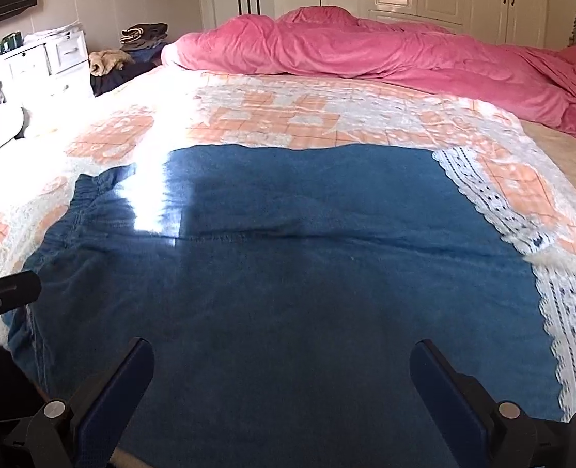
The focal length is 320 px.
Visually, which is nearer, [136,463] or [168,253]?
[136,463]

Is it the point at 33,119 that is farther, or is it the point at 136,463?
the point at 33,119

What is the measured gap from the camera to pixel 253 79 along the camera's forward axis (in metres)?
0.717

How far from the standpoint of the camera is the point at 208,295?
0.715ft

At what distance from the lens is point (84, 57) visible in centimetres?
127.6

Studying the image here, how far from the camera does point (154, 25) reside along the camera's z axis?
6.243 ft

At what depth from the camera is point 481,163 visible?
37.8 centimetres

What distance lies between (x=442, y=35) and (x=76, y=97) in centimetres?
168.7

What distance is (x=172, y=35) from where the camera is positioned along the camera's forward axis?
2378mm

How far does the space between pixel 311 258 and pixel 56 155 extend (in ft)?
1.740

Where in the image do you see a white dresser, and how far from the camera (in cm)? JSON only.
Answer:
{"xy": [47, 65], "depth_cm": 106.9}

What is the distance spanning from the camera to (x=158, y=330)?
19.6 centimetres

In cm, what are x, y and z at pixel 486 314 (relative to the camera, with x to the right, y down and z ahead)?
(13.7, 5.3, 18.2)

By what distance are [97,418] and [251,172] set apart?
1.012ft

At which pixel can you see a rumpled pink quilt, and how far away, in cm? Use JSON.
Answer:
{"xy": [388, 55], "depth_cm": 70.6}

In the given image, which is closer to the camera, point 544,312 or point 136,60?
point 544,312

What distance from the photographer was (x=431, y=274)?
0.216m

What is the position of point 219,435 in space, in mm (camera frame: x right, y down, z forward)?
(-37, 109, 145)

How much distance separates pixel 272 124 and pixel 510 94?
2.079 feet
